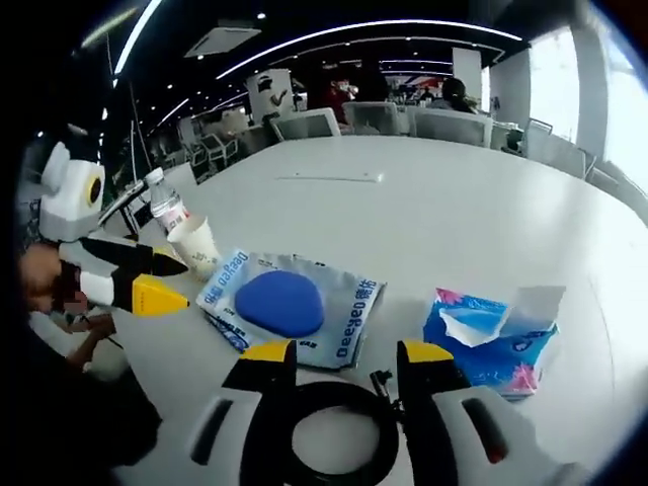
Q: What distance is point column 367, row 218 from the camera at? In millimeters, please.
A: 281 mm.
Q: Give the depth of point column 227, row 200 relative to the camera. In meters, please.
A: 0.39 m.
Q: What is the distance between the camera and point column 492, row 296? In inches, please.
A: 7 in.
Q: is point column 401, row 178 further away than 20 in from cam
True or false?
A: False.
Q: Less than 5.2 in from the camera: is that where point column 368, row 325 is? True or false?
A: False.
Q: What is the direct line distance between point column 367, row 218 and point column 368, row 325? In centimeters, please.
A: 15 cm.
